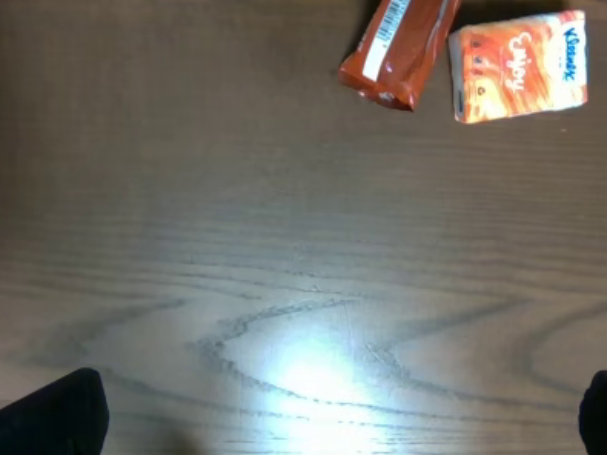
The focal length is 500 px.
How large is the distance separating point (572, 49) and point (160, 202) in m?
0.257

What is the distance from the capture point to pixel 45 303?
0.325 m

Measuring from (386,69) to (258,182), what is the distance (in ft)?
0.333

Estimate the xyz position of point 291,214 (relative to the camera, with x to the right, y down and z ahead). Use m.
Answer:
(-0.007, -0.008, 0.315)

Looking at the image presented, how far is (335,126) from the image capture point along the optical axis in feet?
1.002

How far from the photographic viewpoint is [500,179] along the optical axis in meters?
0.310

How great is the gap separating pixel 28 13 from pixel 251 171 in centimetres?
15.4

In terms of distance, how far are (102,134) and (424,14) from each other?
200 millimetres

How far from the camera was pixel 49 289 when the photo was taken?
1.060 feet

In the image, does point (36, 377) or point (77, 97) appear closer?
point (77, 97)

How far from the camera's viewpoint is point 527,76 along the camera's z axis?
270 millimetres

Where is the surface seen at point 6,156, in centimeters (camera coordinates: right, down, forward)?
(-17.6, -4.3, 30.9)

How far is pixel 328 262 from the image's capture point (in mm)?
319

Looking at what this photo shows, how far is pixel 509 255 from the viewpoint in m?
0.318

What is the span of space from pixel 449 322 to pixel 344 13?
206mm

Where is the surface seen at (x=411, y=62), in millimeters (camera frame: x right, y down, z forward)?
(61, -93, 277)

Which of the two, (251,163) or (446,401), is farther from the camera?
(446,401)

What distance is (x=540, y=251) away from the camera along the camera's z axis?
318 millimetres

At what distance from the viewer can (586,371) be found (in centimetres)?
33.2

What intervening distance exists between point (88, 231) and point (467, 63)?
0.807 ft
